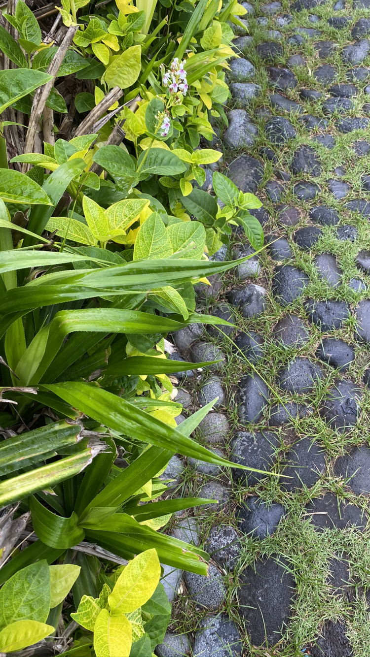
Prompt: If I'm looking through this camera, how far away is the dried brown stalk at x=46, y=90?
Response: 119.2 cm

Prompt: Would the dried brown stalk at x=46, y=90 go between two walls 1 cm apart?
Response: no

